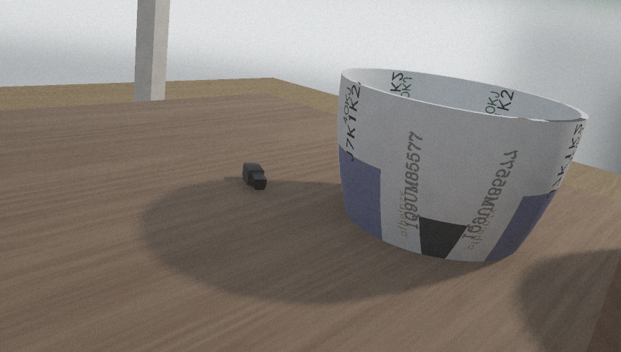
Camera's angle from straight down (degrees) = 72
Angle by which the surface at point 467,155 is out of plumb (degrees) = 5
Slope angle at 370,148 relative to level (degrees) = 82
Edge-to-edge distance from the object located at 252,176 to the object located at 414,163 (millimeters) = 45
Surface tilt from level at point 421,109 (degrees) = 88
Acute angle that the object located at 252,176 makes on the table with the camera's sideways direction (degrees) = 70
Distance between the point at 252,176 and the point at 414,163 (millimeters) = 116
